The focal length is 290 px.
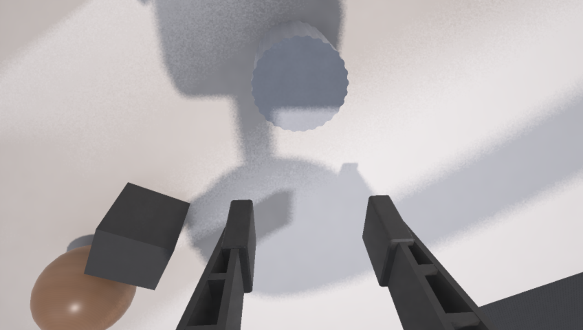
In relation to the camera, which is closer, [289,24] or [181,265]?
[289,24]

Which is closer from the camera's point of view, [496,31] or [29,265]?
[496,31]

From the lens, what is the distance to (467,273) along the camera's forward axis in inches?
7.04

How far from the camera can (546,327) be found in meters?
2.015

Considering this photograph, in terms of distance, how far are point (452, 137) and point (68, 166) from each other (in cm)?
16.2

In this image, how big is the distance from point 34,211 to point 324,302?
164 mm

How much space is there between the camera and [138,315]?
0.596ft

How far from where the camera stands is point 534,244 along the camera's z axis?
16.7 cm

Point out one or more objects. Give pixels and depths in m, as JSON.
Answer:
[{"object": "cube", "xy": [137, 237], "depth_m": 0.108}, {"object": "ball", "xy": [77, 295], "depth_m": 0.115}, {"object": "cap", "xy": [298, 77], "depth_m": 0.077}]

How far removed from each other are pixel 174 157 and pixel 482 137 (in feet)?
0.432

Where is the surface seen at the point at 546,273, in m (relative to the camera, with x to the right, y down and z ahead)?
(0.163, 0.070, 0.185)

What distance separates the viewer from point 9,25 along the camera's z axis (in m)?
0.090

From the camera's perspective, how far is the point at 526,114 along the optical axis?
0.392ft

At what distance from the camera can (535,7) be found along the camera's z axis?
9.7cm

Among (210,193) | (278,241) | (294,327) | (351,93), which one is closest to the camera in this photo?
(351,93)

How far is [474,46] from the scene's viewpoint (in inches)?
4.05

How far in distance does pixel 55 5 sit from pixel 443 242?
0.196 m

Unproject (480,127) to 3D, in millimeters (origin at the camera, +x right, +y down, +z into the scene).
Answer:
(80, -16, 122)
